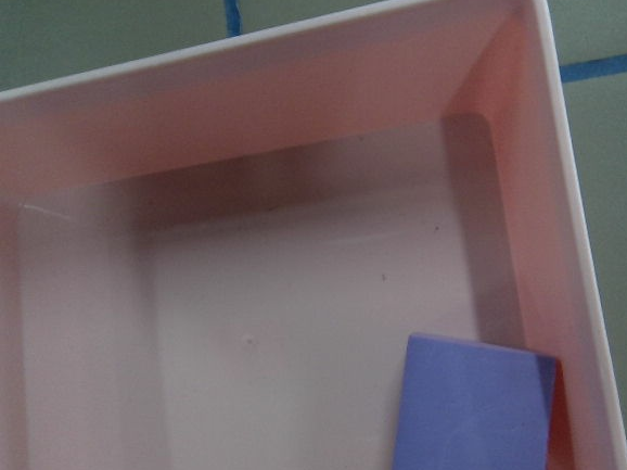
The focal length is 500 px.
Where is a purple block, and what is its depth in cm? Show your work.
Location: (475, 398)
Endpoints: (400, 412), (548, 432)
Span in pixels = √((548 - 400)² + (432 - 412)²) = 149 px
Real span ≈ 5.9 cm
Distance from the camera = focal length · real span / span in pixels = 500 · 5.9 / 149 = 19.8 cm
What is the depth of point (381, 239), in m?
0.28
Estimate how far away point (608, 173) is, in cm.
26.6
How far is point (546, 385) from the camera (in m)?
0.20
